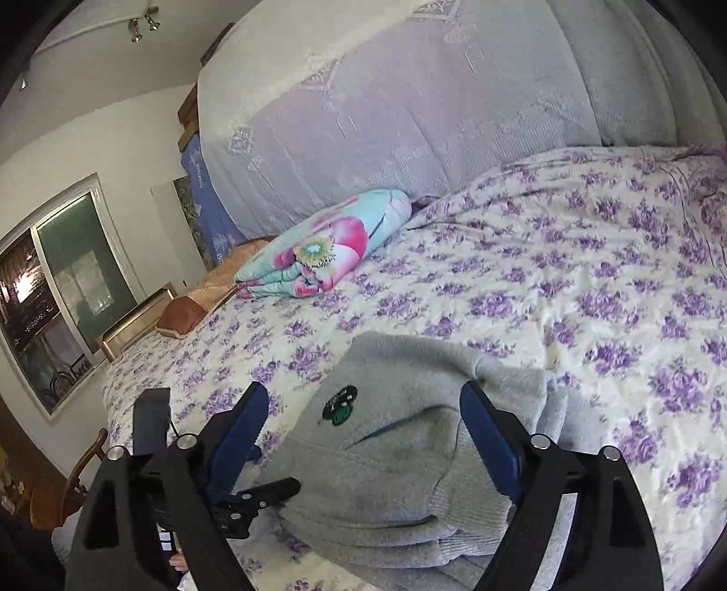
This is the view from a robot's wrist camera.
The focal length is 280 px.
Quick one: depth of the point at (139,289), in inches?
About 54.3 inches from the camera.
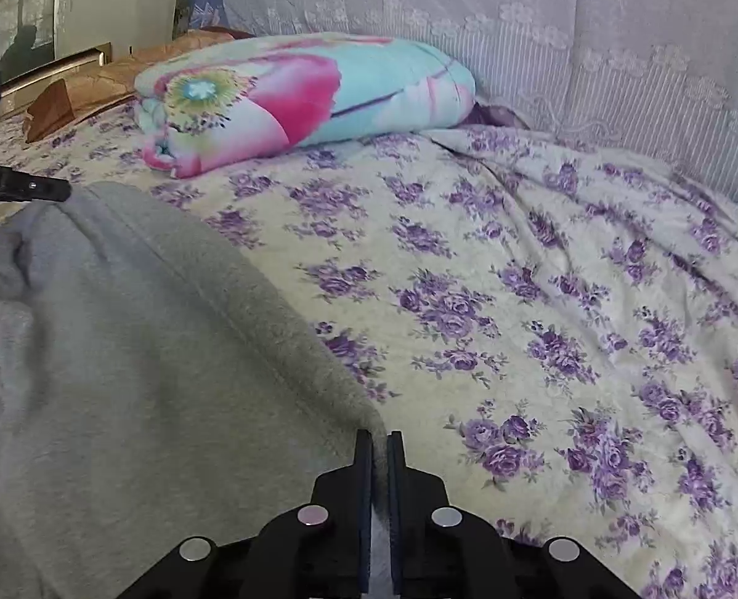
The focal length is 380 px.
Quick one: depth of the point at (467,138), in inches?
About 17.1 inches from the camera.
